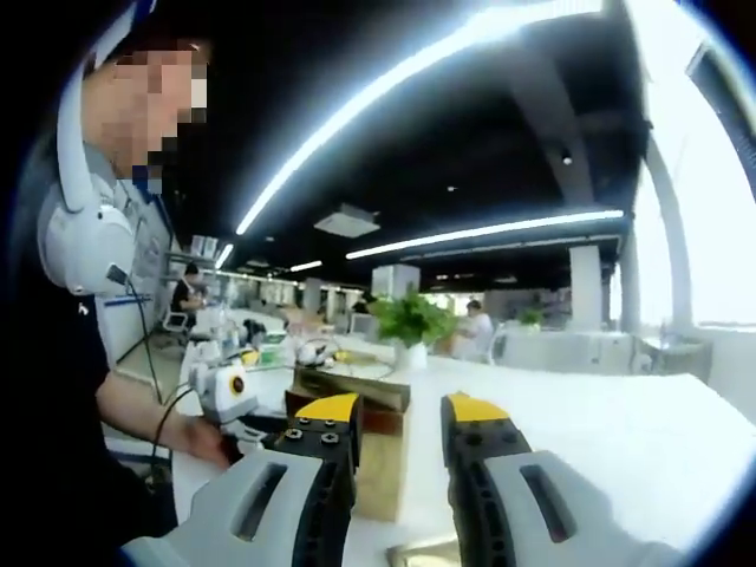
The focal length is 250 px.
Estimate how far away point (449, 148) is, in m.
2.60
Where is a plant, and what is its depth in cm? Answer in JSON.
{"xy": [410, 319], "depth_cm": 97.1}
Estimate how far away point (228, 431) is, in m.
0.20
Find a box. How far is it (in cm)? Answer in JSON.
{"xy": [382, 469], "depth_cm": 19.5}
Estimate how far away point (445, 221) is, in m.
4.29
